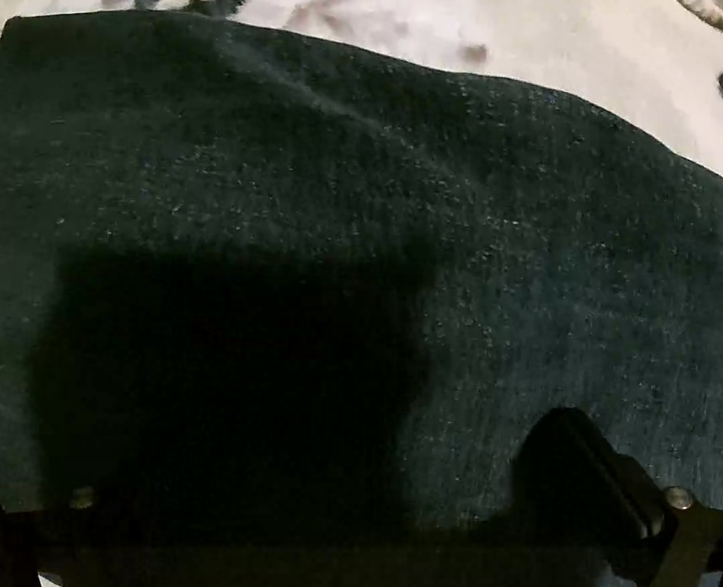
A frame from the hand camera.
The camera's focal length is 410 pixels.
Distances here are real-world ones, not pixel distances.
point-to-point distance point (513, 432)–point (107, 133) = 123 millimeters
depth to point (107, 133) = 84 millimeters
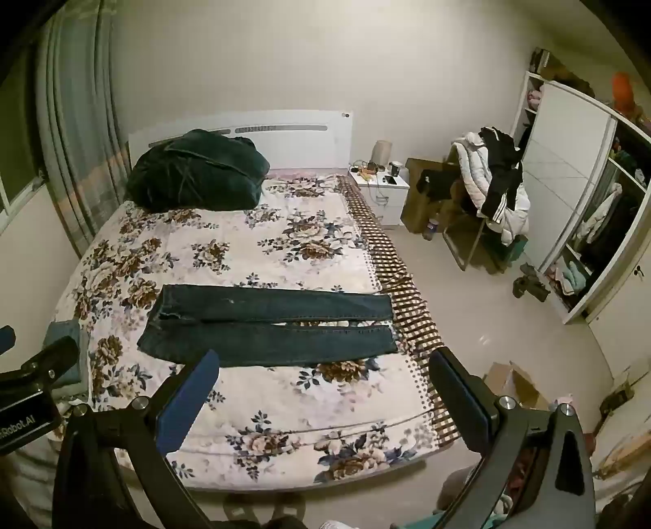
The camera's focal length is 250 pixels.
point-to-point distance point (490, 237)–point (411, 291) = 1761 millimeters
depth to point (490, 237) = 2085 millimeters
